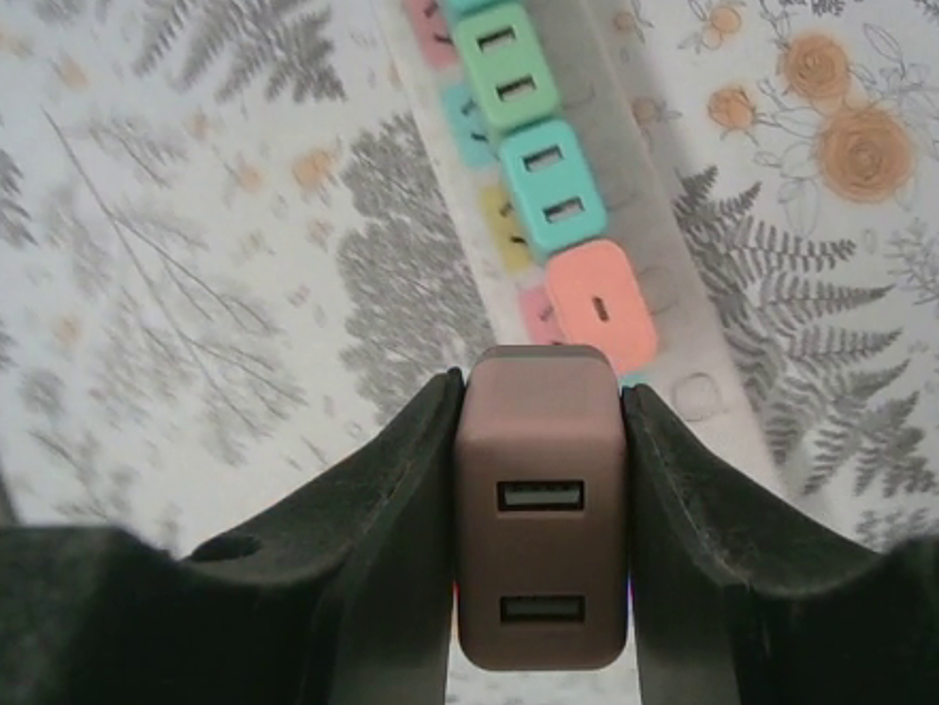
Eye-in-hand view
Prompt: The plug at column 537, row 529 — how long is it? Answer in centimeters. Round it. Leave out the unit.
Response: 5

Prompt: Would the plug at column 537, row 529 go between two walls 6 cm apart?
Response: yep

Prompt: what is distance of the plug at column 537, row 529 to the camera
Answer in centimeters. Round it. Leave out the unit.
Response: 12

